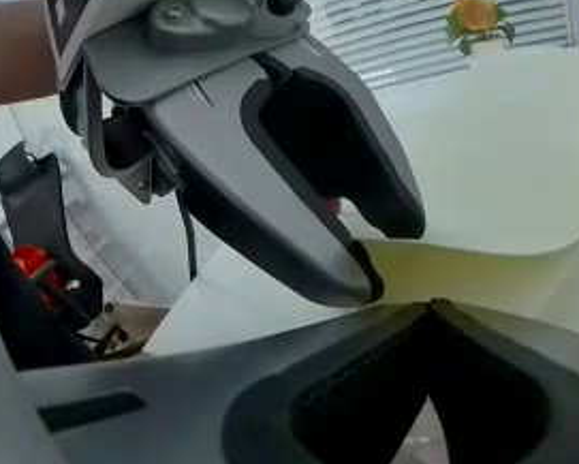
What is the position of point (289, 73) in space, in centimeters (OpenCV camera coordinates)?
(-0.4, -6.7, 13.5)

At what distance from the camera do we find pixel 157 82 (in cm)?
10.5

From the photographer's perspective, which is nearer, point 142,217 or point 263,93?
point 263,93

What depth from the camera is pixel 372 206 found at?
15.2cm

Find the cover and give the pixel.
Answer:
[537,161]

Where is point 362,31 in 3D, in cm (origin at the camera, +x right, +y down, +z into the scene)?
(12.4, -41.4, 58.4)

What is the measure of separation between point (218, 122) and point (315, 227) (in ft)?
0.159

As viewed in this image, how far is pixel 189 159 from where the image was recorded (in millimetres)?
107

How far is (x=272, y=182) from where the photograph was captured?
0.377 feet

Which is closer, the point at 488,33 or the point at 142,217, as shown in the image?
the point at 488,33

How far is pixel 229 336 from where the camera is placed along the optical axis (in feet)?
0.824

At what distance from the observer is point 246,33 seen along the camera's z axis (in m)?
0.122

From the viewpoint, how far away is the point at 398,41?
0.564m

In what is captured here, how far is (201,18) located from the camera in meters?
0.105

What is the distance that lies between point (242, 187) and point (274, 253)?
0.025 meters

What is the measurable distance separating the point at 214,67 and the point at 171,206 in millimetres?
1151

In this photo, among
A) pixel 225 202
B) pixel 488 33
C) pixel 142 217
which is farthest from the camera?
pixel 142 217

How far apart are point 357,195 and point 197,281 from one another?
0.220 metres
